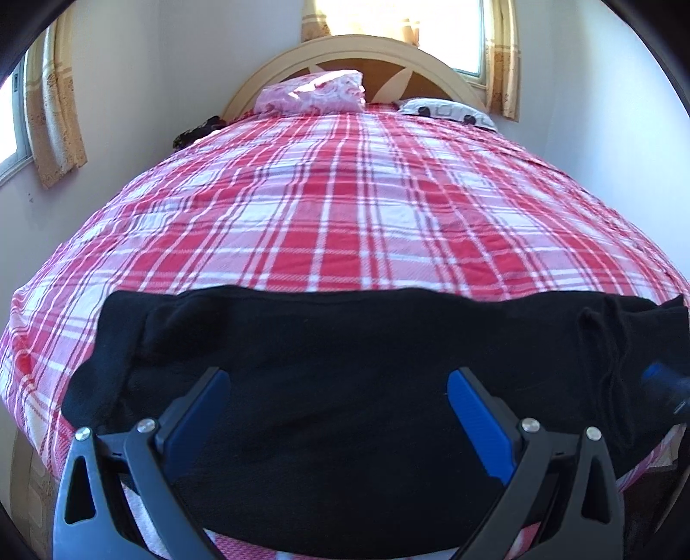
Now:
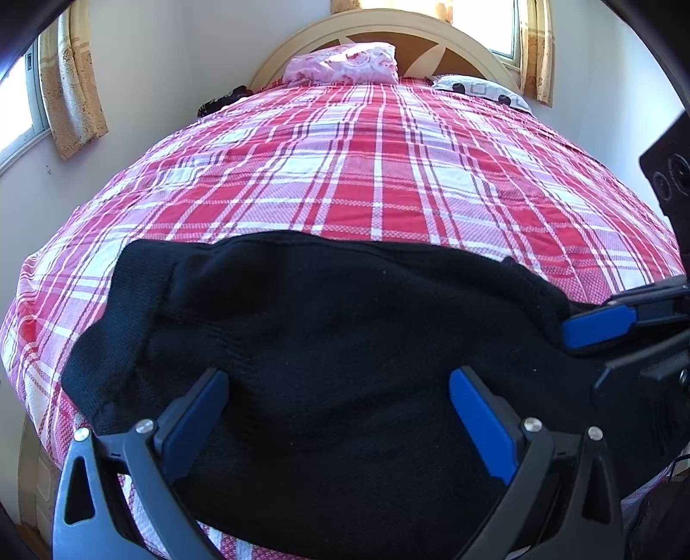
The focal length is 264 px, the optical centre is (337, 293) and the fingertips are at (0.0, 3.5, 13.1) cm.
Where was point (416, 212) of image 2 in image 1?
[354, 255]
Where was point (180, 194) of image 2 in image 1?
[153, 242]
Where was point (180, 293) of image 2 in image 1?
[151, 340]
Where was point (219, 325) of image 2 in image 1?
[181, 364]
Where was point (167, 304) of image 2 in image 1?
[142, 349]
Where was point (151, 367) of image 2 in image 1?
[132, 397]
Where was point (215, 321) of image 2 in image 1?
[178, 361]
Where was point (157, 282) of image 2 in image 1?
[133, 330]
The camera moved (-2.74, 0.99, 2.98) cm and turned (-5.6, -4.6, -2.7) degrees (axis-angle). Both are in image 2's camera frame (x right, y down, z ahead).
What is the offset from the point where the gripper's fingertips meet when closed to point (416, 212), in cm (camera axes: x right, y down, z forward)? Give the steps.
Same point in image 1: (354, 255)
Lens distortion: too large to triangulate
Depth ≈ 19.3 cm
Right of the camera ≈ 6.2 cm
Down from the camera ≈ -6.4 cm
Offset = (right, down, depth) - fingertips = (6.2, -6.4, 19.3) - (0.0, 3.5, 13.1) = (6.2, -9.9, 6.2) cm
Between the fingers? no
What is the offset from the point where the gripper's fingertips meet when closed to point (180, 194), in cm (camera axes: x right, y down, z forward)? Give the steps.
Same point in image 1: (153, 242)
Lens distortion: too large to triangulate
Depth ≈ 23.1 cm
Right of the camera ≈ -16.7 cm
Down from the camera ≈ -10.5 cm
Offset = (right, down, depth) - fingertips = (-16.7, -10.5, 23.1) - (0.0, 3.5, 13.1) = (-16.7, -14.0, 10.0) cm
Between the fingers? no
